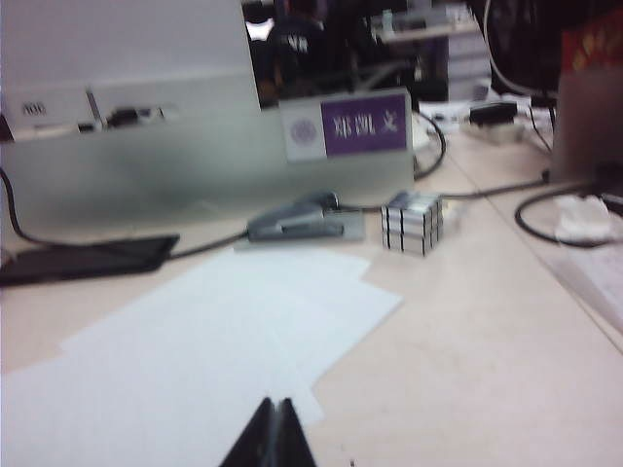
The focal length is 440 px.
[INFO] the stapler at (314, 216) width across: 5.9 centimetres.
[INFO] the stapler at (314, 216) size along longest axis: 15.7 centimetres.
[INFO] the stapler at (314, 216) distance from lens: 61.6 centimetres.
